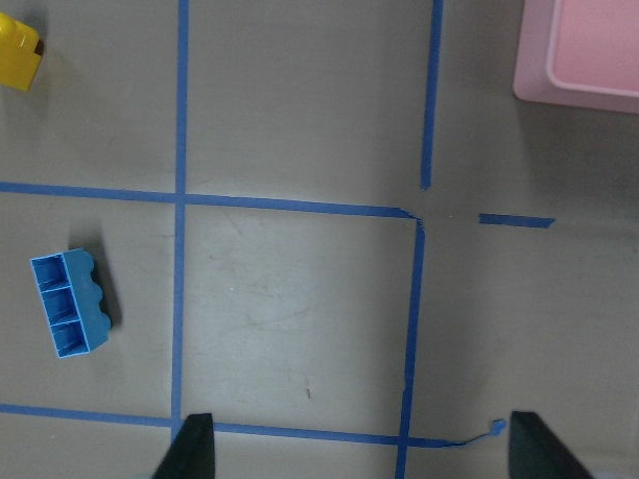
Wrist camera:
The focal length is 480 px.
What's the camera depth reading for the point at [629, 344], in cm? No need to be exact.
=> Roughly 48 cm from the viewpoint.
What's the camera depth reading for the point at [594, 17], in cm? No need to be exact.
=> Roughly 44 cm from the viewpoint.
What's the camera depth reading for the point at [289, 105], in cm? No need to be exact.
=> Roughly 47 cm from the viewpoint.
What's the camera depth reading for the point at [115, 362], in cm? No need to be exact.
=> Roughly 51 cm from the viewpoint.
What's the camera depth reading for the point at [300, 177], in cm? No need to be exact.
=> Roughly 47 cm from the viewpoint.
